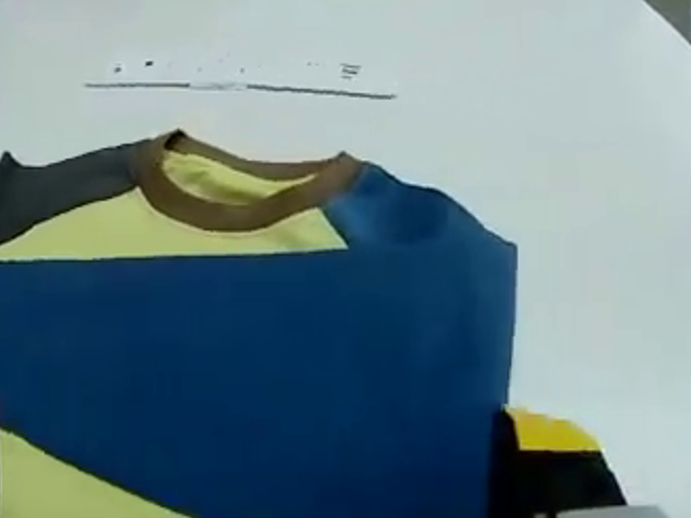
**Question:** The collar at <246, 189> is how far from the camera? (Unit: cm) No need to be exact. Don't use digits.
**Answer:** twenty-four centimetres

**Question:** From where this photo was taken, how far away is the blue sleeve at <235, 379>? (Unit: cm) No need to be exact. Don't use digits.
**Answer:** seventeen centimetres

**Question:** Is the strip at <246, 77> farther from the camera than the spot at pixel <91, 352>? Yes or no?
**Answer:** yes

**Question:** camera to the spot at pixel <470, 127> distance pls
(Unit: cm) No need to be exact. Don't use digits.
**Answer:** thirty centimetres

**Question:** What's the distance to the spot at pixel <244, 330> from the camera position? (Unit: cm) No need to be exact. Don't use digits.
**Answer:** eighteen centimetres

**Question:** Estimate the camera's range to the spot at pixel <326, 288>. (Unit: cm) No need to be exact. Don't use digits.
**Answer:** twenty centimetres

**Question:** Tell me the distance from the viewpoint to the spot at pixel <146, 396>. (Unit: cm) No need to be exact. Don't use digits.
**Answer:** sixteen centimetres

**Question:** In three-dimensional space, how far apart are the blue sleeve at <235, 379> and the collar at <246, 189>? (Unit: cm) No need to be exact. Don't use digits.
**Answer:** twelve centimetres

